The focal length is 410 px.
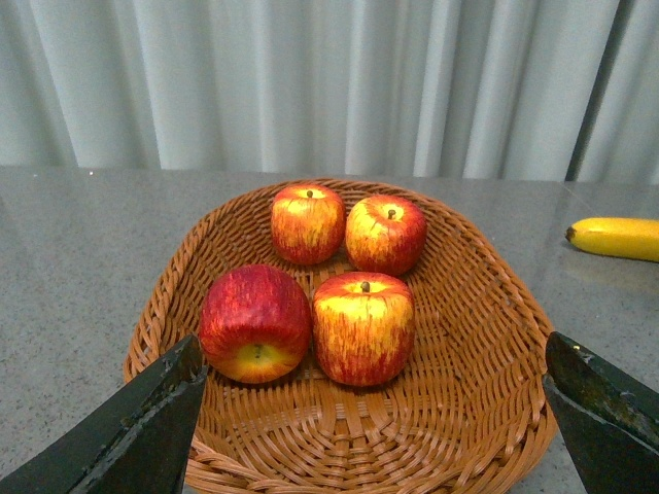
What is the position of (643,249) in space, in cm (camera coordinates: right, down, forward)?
(33.1, -0.4, 42.8)

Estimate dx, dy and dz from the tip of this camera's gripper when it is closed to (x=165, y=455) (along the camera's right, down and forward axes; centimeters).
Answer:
(-4.1, 1.9, -2.1)

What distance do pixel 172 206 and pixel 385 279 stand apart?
375 millimetres

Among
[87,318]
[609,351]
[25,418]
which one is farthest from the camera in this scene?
[87,318]

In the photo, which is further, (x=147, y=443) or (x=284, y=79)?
(x=284, y=79)

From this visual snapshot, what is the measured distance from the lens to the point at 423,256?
374mm

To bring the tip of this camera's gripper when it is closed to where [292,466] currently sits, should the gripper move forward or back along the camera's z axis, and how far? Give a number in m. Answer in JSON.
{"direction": "forward", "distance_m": 0.115}

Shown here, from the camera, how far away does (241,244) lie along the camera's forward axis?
384 millimetres

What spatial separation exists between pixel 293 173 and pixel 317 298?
45.3 centimetres

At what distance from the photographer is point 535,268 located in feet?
1.39

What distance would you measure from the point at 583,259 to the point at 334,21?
0.45 metres

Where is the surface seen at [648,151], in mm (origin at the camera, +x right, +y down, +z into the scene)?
(508, -161, 647)

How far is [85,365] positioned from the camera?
0.974ft

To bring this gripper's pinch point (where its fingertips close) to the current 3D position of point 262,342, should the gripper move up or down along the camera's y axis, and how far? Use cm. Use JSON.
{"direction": "down", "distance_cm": 3.0}

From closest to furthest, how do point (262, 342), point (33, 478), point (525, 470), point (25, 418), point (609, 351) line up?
point (33, 478) → point (525, 470) → point (262, 342) → point (25, 418) → point (609, 351)

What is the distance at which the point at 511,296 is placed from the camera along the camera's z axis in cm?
26.5

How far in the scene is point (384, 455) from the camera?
0.22m

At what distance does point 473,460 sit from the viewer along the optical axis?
167 mm

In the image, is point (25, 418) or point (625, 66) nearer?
point (25, 418)

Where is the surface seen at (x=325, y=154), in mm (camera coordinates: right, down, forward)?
(-5, -164, 686)

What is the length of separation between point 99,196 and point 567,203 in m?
0.66

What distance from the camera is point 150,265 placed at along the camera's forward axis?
1.367 ft

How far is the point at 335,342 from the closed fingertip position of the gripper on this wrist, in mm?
145

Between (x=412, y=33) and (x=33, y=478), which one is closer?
(x=33, y=478)

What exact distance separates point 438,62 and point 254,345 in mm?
502

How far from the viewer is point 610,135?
0.62m

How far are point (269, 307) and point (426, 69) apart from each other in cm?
48.9
